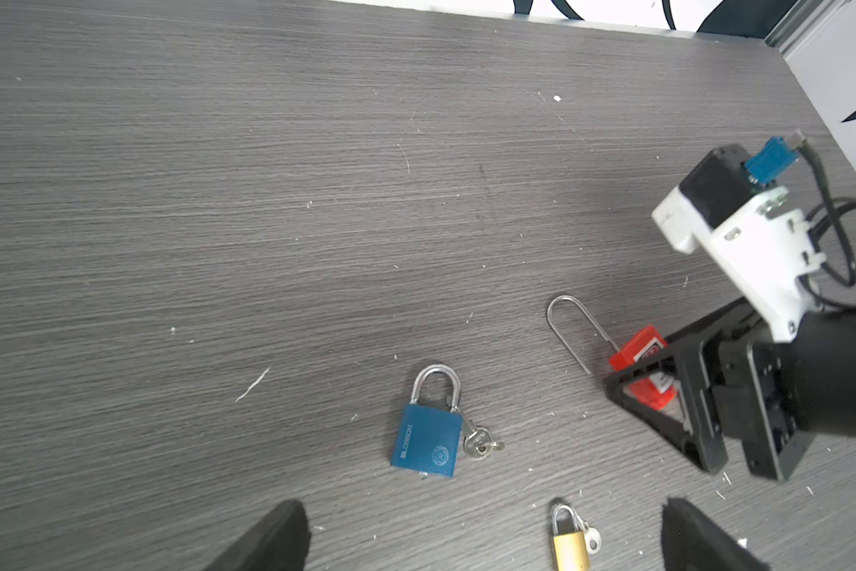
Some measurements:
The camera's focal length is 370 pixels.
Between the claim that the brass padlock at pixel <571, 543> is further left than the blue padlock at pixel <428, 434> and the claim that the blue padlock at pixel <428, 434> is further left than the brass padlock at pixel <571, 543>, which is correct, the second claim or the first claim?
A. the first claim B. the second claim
B. the second claim
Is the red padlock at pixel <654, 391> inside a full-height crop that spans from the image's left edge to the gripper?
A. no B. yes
A. no
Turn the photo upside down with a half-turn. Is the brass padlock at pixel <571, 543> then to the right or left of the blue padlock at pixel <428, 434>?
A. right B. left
B. left
